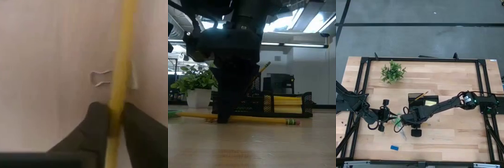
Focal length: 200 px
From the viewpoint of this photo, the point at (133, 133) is 8.2 cm away.
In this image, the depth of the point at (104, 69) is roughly 8.9 cm.
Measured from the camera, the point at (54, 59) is 9.2 cm away.
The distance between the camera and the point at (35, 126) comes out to 10.0 cm.
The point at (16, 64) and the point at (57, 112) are 3.0 cm apart.
